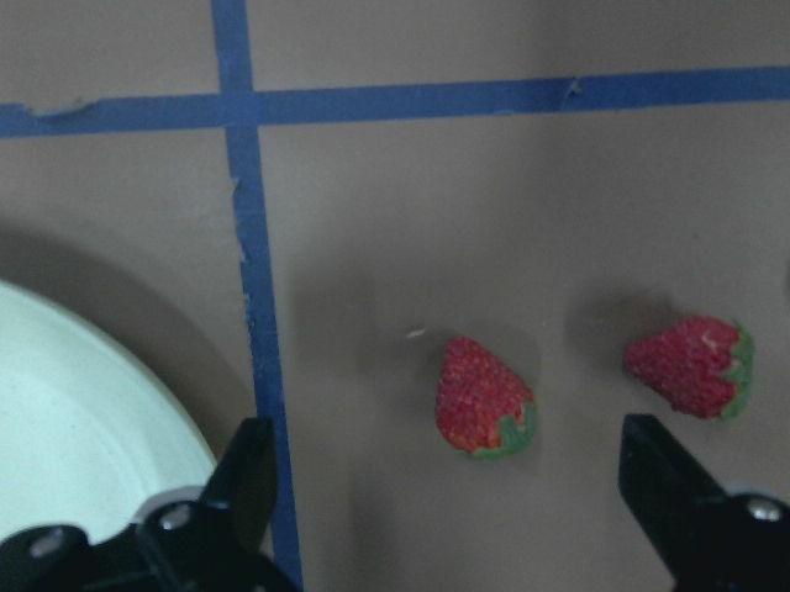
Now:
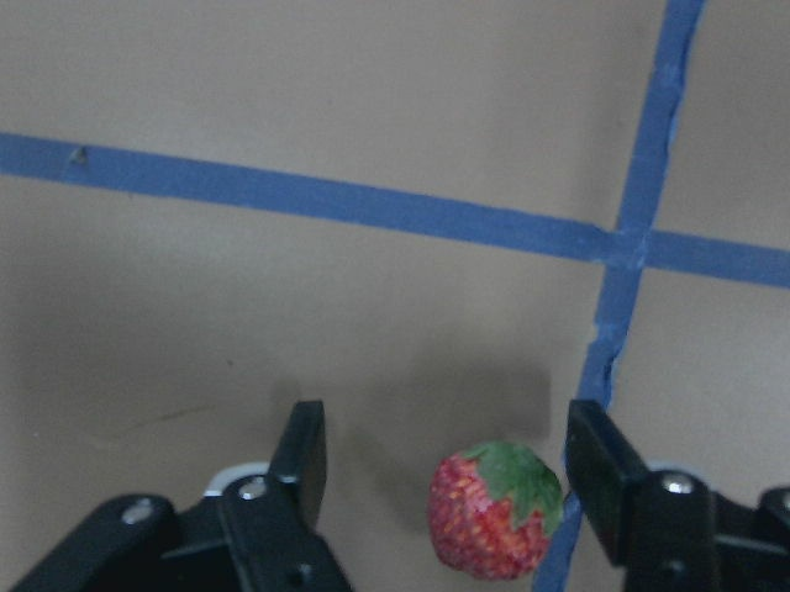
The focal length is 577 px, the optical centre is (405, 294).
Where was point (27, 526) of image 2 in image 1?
[536, 397]
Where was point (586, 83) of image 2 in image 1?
out of view
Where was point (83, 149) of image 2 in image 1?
[578, 82]
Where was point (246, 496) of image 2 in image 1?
on the gripper
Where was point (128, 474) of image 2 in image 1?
[616, 341]
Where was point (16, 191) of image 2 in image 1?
[525, 126]
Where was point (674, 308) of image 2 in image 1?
out of view
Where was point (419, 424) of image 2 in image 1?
out of view
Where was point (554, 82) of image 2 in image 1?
out of view
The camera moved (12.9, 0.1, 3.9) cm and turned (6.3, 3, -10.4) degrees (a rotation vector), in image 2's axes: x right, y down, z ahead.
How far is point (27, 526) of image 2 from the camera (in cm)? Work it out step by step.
In image 1: (536, 397)
Lens distortion: small
Corrected for the turn = (536, 397) rotated by (-6.3, -3, 10.4) degrees = (481, 482)
Disparity in x = 481 - 27 = 454 px
Pixels from centre = 481 - 405 = 76 px
Depth = (focal length * move right - pixels from centre * move ahead) / disparity = (577 * 12.9 - 76 * 3.9) / 454 = (7443.3 - 296.4) / 454 = 7146.9 / 454 = 15.7 cm
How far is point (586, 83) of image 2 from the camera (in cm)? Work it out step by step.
In image 1: out of view, so can't triangulate
Depth: about 14.1 cm
